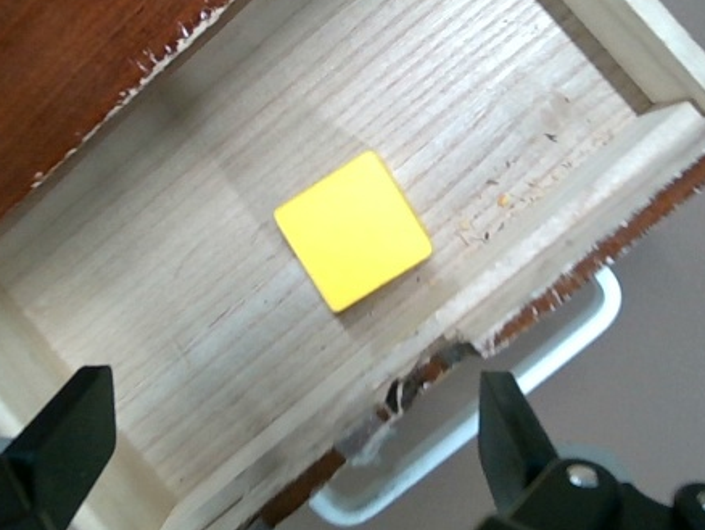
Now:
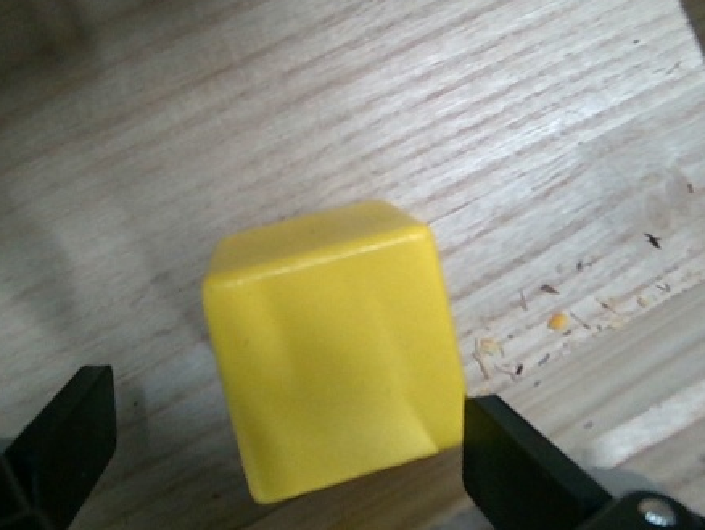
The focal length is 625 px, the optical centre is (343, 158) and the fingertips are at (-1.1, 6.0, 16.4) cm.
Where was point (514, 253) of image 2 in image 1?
[464, 165]
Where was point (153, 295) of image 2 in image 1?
[261, 236]
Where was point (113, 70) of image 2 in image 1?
[212, 117]
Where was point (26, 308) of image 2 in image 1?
[196, 258]
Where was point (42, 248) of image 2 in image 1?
[197, 223]
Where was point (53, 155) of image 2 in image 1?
[192, 171]
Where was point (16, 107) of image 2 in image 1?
[167, 150]
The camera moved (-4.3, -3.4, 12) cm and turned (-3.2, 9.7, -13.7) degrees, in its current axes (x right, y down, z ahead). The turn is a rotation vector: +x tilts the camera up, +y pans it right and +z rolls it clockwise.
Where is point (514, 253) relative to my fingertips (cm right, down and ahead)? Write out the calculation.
Match in image 1: (464, 165)
Lens distortion: small
With the camera's turn undone = (464, 165) rotated by (3.2, -9.7, 13.7) degrees = (357, 146)
Disparity in x = 357 - 514 = -157 px
Pixels from centre = 357 - 343 = 14 px
Depth = (focal length * move right - pixels from centre * move ahead) / disparity = (625 * (-4.3) - 14 * 12) / (-157) = (-2687.5 - 168) / (-157) = -2855.5 / (-157) = 18.2 cm
Right of the camera = (x - centre x) * depth / focal length = (514 - 343) * 18.2 / 625 = 5.0 cm
Down from the camera = (y - centre y) * depth / focal length = (253 - 158) * 18.2 / 625 = 2.8 cm
Offset = (right, down, depth) - fingertips = (5.0, 2.8, 18.2) - (-1.1, 6.0, 16.4) = (6.1, -3.2, 1.8) cm
Between the fingers? no
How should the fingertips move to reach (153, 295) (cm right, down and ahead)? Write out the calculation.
Match in image 1: (261, 236)
Lens distortion: small
With the camera's turn undone = (261, 236) rotated by (3.2, -9.7, 13.7) degrees = (139, 168)
Disparity in y = 168 - 295 = -127 px
Pixels from centre = 168 - 158 = 10 px
Depth = (focal length * move down - pixels from centre * move ahead) / disparity = (625 * (-3.4) - 10 * 12) / (-127) = (-2125 - 120) / (-127) = -2245 / (-127) = 17.7 cm
Right of the camera = (x - centre x) * depth / focal length = (153 - 343) * 17.7 / 625 = -5.4 cm
Down from the camera = (y - centre y) * depth / focal length = (295 - 158) * 17.7 / 625 = 3.9 cm
Offset = (right, down, depth) - fingertips = (-5.4, 3.9, 17.7) - (-1.1, 6.0, 16.4) = (-4.3, -2.1, 1.3) cm
Between the fingers? no
